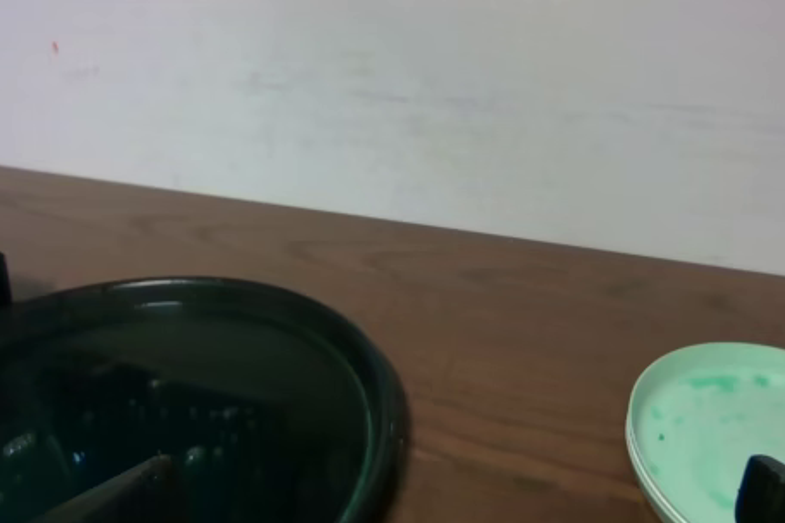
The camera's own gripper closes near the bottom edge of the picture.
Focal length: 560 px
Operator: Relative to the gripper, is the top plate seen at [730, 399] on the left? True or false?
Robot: false
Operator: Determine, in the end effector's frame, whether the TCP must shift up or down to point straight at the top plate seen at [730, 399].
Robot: down
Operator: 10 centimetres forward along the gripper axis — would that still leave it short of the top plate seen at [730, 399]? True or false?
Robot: true
